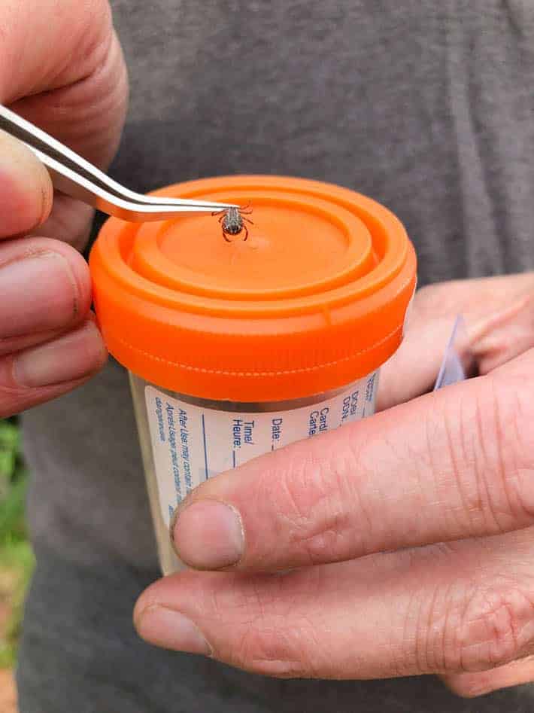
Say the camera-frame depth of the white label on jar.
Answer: Relative to the camera, the white label on jar sits at a depth of 0.197 meters.
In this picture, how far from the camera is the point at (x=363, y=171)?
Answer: From where the picture was taken, the point at (x=363, y=171) is about 0.262 meters away.
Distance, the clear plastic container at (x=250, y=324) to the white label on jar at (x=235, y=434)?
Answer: A string stretched from the clear plastic container at (x=250, y=324) to the white label on jar at (x=235, y=434) would measure 0.028 meters.
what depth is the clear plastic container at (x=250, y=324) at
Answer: Looking through the camera, the clear plastic container at (x=250, y=324) is about 0.180 meters away.
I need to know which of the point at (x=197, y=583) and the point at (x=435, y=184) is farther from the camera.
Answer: In this photo, of the point at (x=197, y=583) and the point at (x=435, y=184), the more distant one is the point at (x=435, y=184).
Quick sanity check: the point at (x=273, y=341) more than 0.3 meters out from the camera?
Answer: no
